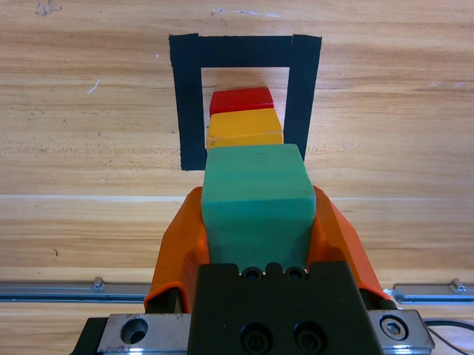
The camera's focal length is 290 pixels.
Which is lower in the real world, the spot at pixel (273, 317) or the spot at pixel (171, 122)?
It's the spot at pixel (171, 122).

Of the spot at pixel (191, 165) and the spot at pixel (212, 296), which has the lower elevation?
The spot at pixel (191, 165) is lower.

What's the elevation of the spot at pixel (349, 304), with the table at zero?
It's 6.8 inches up.

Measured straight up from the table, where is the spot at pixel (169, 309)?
It's 6.5 inches up.

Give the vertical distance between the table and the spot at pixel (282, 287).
Its height is 6.6 inches.

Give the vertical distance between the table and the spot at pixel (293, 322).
It's 7.0 inches up.

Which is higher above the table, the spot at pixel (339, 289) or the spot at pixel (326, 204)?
It's the spot at pixel (339, 289).

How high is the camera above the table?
It's 8.5 inches up.

